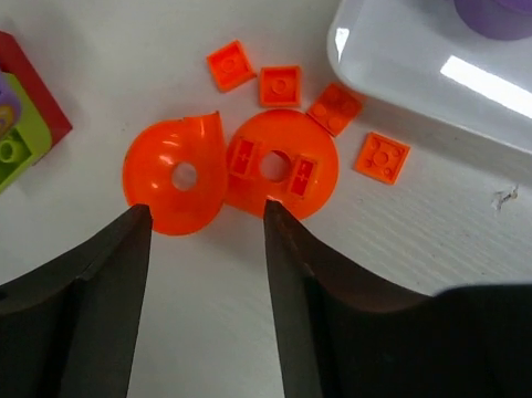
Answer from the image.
Operator: If the robot shifts sideways to the camera's right, does it go toward or away from the white tray at x=403, y=48?
[a] toward [b] away from
Robot: a
Operator: Taking max over x of the image's centre point and the lime-green brick at x=27, y=142, which would be picked, the centre or the object?
[a] the object [b] the centre
Robot: b
